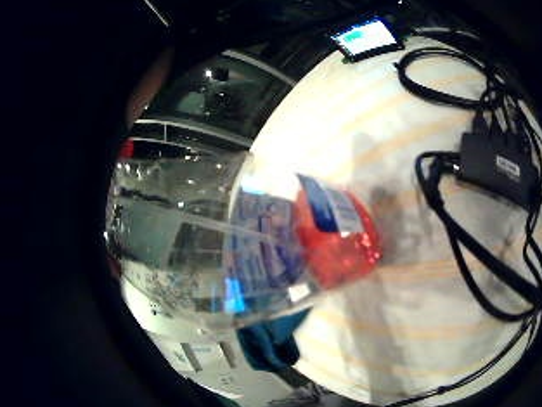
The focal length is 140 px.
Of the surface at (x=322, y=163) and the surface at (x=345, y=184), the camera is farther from the surface at (x=322, y=163).
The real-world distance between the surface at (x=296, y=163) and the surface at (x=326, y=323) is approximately 29.0 centimeters.
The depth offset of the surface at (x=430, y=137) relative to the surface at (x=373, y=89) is -6.9 centimeters.
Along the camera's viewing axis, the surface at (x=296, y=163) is 28.6 centimeters out.
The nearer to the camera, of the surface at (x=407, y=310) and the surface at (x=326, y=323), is the surface at (x=407, y=310).
